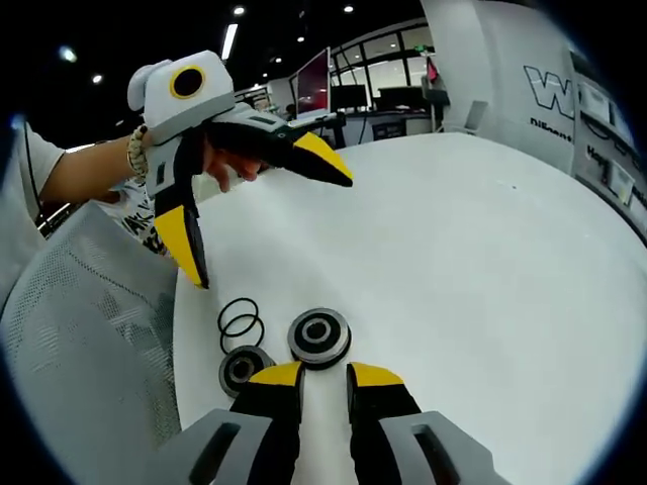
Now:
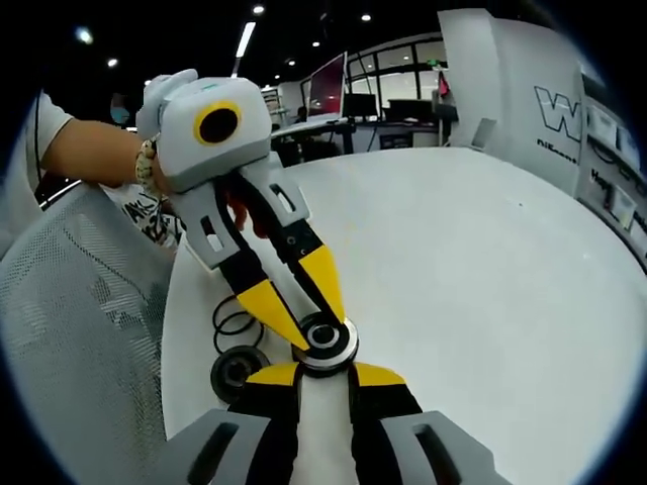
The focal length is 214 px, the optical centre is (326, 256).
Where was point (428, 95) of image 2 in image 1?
[417, 81]
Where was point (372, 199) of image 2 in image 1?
[364, 193]
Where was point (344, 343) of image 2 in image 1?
[335, 337]
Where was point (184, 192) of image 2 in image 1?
moved
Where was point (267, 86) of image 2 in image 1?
[256, 85]
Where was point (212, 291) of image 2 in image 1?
[216, 296]
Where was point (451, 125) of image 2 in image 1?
[443, 110]
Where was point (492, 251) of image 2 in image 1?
[485, 237]
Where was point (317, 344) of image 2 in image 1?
[311, 339]
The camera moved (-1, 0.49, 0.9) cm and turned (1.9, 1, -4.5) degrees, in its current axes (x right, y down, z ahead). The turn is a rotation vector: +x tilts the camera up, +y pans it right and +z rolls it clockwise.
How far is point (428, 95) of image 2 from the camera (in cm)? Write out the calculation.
Match in image 1: (417, 81)
Lens distortion: too large to triangulate
Depth ≈ 213.3 cm
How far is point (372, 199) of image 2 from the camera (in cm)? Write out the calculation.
Match in image 1: (364, 193)
Lens distortion: small
Corrected for the turn = (364, 193) rotated by (-1.9, -1, 4.5) degrees = (364, 204)
Disparity in x = 364 − 372 = -8 px, too small to triangulate
Depth ≈ 32.0 cm
